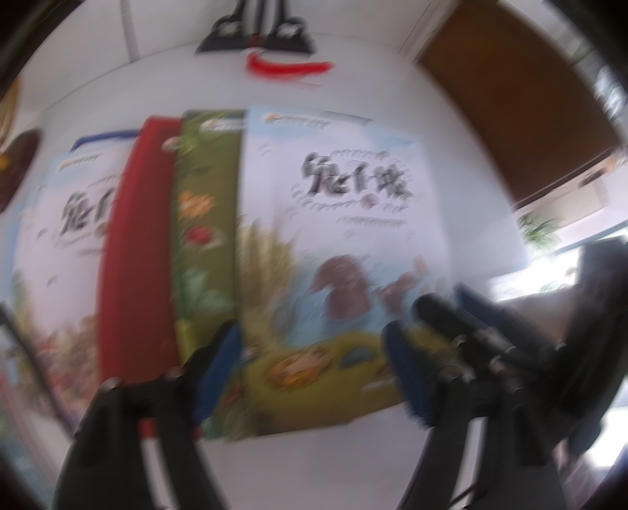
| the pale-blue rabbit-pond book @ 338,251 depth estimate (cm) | 14.9 |
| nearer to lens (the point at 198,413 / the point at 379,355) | point at 198,413 |
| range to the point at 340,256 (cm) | 14.9 |
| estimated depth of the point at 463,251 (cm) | 21.5 |
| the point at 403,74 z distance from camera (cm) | 29.8 |
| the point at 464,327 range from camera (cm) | 11.2 |
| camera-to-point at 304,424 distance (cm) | 11.5 |
